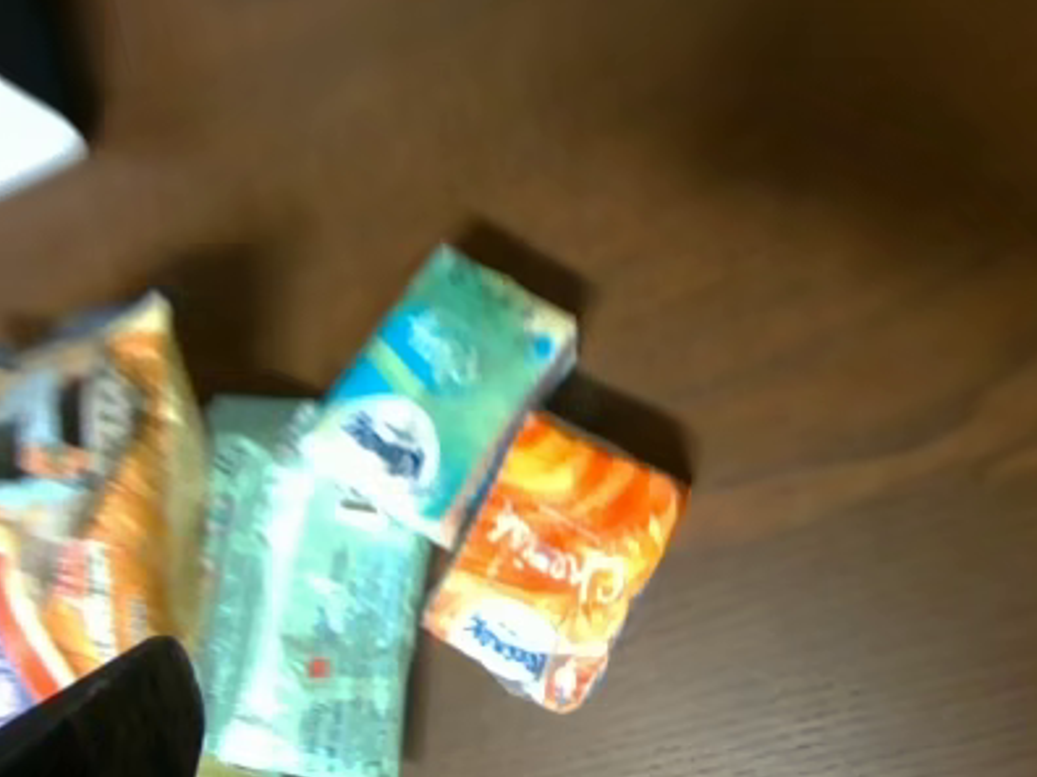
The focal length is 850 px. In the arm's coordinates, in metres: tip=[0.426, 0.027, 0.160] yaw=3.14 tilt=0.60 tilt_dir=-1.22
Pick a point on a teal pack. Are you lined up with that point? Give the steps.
Teal pack: pixel (470, 349)
Going straight down, the gripper lands at: (730, 561)
Offset right in the picture ~ -0.069 m
Offset up in the picture ~ 0.061 m
Picture right, in the arm's axes = (cos(yaw), sin(yaw)) = (cos(3.14), sin(3.14)) = (-1.000, 0.002)
Picture up, in the arm's axes = (-sin(yaw), cos(yaw)) = (-0.002, -1.000)
Move = offset right * picture right + offset up * picture up = -0.069 * (-1.000, 0.002) + 0.061 * (-0.002, -1.000) = (0.069, -0.061) m
New position = tip + move = (0.426, 0.027) + (0.069, -0.061) = (0.495, -0.034) m
Distance to move = sqrt(0.069**2 + (-0.061)**2) = 0.092 m
Lined up (within 0.02 m)? 0.092 >= 0.02, so no
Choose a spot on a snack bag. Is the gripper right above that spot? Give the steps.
Snack bag: pixel (574, 521)
Going straight down, the gripper lands at: (730, 561)
Offset right in the picture ~ -0.040 m
Offset up in the picture ~ 0.012 m
Picture right, in the arm's axes = (cos(yaw), sin(yaw)) = (cos(3.14), sin(3.14)) = (-1.000, 0.002)
Picture up, in the arm's axes = (-sin(yaw), cos(yaw)) = (-0.002, -1.000)
Move = offset right * picture right + offset up * picture up = -0.040 * (-1.000, 0.002) + 0.012 * (-0.002, -1.000) = (0.040, -0.012) m
New position = tip + move = (0.426, 0.027) + (0.040, -0.012) = (0.466, 0.015) m
Distance to move = sqrt(0.040**2 + (-0.012)**2) = 0.042 m
Lined up (within 0.02 m)? 0.042 >= 0.02, so no
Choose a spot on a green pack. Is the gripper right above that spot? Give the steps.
Green pack: pixel (320, 571)
Going straight down, the gripper lands at: (730, 561)
Offset right in the picture ~ -0.118 m
Offset up in the picture ~ -0.004 m
Picture right, in the arm's axes = (cos(yaw), sin(yaw)) = (cos(3.14), sin(3.14)) = (-1.000, 0.002)
Picture up, in the arm's axes = (-sin(yaw), cos(yaw)) = (-0.002, -1.000)
Move = offset right * picture right + offset up * picture up = -0.118 * (-1.000, 0.002) + (-0.004) * (-0.002, -1.000) = (0.118, 0.004) m
New position = tip + move = (0.426, 0.027) + (0.118, 0.004) = (0.544, 0.031) m
Distance to move = sqrt(0.118**2 + 0.004**2) = 0.118 m
Lined up (within 0.02 m)? 0.118 >= 0.02, so no
